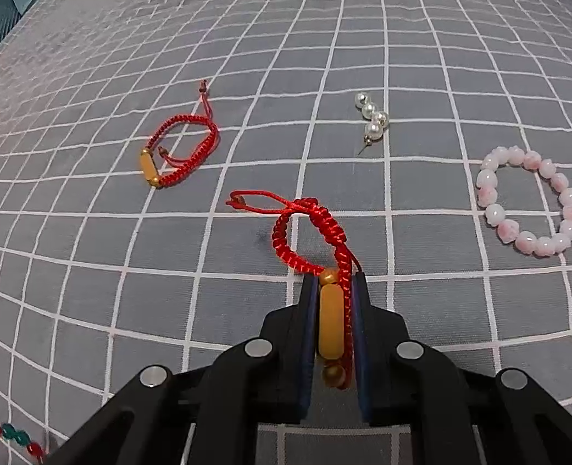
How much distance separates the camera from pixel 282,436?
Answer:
5 inches
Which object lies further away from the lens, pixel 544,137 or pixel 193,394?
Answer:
Pixel 544,137
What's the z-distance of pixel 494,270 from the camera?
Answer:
6 inches
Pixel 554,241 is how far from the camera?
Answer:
5 inches
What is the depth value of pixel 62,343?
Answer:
7 inches
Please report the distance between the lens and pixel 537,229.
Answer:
6 inches
